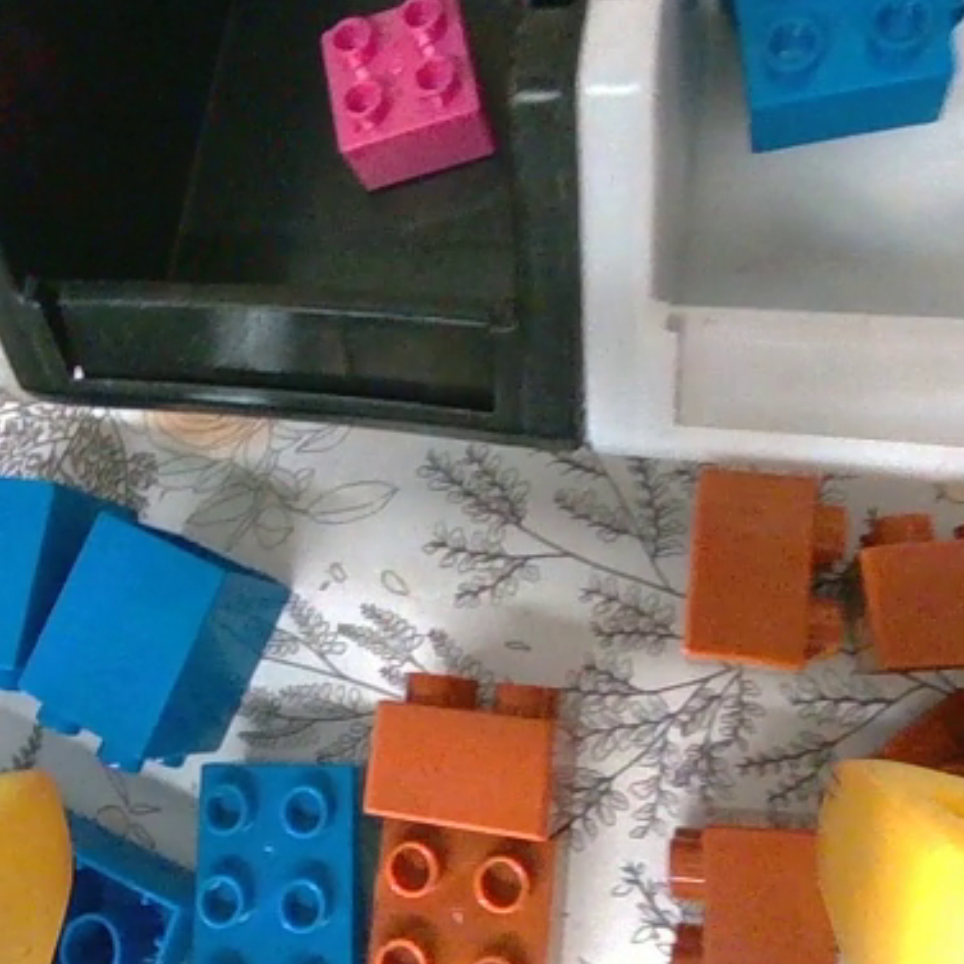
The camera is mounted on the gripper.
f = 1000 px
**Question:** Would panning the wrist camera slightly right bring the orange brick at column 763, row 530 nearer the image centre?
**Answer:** yes

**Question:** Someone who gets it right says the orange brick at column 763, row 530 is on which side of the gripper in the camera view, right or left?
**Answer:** right

